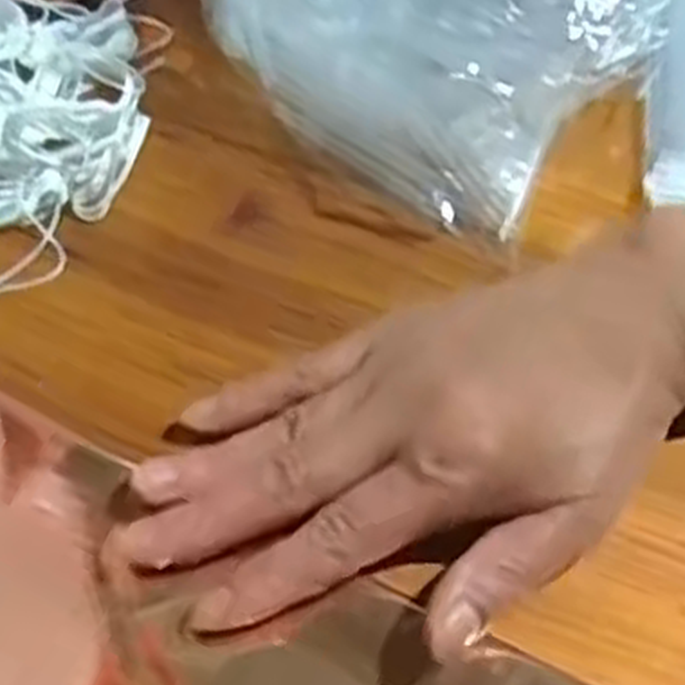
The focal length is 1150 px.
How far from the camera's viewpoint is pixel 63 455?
1.170 ft

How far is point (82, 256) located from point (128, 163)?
0.128 feet

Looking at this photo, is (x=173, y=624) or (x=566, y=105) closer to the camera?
(x=173, y=624)

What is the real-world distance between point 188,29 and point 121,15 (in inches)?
1.16

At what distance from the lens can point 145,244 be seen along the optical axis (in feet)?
1.344

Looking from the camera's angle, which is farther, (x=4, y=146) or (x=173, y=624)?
(x=4, y=146)

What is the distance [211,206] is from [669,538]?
19.8cm

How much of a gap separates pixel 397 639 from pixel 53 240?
18.9cm

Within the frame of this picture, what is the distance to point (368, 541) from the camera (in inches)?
12.45

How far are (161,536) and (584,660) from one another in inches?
4.97

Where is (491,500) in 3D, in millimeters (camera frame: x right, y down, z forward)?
(42, 44, 319)

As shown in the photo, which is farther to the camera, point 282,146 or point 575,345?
point 282,146

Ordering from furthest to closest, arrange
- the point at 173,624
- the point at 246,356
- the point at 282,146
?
the point at 282,146
the point at 246,356
the point at 173,624

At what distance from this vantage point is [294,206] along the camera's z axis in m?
0.425

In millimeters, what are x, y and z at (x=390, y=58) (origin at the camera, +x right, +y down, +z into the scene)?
(18, -99, 421)

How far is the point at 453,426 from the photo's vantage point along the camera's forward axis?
12.60 inches

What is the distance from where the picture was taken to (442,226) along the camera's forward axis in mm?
414

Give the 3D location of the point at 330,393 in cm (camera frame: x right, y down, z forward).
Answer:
(-0.3, 1.6, 34.7)

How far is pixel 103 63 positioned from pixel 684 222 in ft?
0.753

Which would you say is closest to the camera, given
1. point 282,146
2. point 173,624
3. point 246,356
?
point 173,624

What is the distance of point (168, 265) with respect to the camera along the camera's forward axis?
15.88 inches

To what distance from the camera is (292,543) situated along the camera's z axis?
0.320 meters

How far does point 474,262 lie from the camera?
0.406 meters
